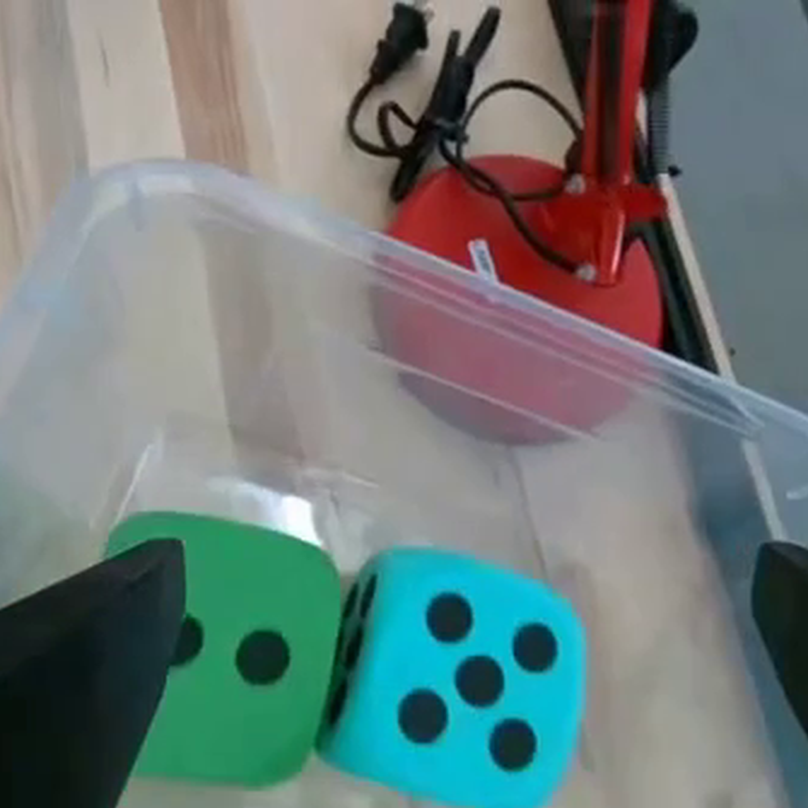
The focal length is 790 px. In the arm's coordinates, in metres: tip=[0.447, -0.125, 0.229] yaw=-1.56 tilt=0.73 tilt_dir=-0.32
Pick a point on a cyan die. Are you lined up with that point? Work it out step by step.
Cyan die: pixel (459, 666)
Spot straight below the gripper: (297, 643)
Gap right in the image: about 0.054 m
Gap up in the image: about -0.007 m
Image right, in the arm's axes = (cos(yaw), sin(yaw)) = (cos(-1.56), sin(-1.56)) = (0.011, -1.000)
Image up, in the arm's axes = (-sin(yaw), cos(yaw)) = (1.000, 0.011)
Move = gap right * image right + gap up * image up = 0.054 * (0.011, -1.000) + (-0.007) * (1.000, 0.011) = (-0.006, -0.054) m
New position = tip + move = (0.447, -0.125) + (-0.006, -0.054) = (0.441, -0.179) m
Distance to move = sqrt((-0.006)^2 + (-0.054)^2) = 0.054 m
Lined up (within 0.02 m)? 0.054 >= 0.02, so no
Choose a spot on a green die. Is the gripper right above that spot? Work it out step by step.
Green die: pixel (235, 727)
Spot straight below the gripper: (297, 643)
Gap right in the image: about -0.018 m
Gap up in the image: about -0.025 m
Image right, in the arm's axes = (cos(yaw), sin(yaw)) = (cos(-1.56), sin(-1.56)) = (0.011, -1.000)
Image up, in the arm's axes = (-sin(yaw), cos(yaw)) = (1.000, 0.011)
Move = gap right * image right + gap up * image up = -0.018 * (0.011, -1.000) + (-0.025) * (1.000, 0.011) = (-0.025, 0.018) m
New position = tip + move = (0.447, -0.125) + (-0.025, 0.018) = (0.422, -0.107) m
Distance to move = sqrt((-0.025)^2 + 0.018^2) = 0.031 m
Lined up (within 0.02 m)? 0.031 >= 0.02, so no
